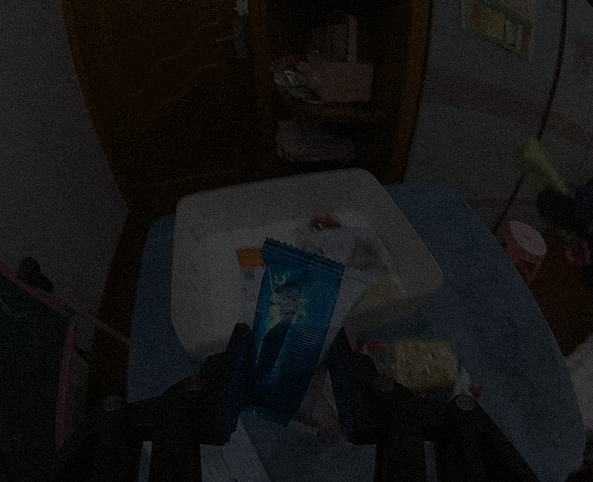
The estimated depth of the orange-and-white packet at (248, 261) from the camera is 42cm.
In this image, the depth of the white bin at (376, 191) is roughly 44cm.
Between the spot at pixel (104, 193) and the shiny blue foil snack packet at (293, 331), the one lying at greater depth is the spot at pixel (104, 193).
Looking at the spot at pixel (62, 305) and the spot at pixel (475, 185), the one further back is the spot at pixel (475, 185).
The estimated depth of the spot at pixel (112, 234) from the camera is 124cm.
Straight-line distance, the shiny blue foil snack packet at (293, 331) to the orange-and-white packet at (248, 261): 33cm.
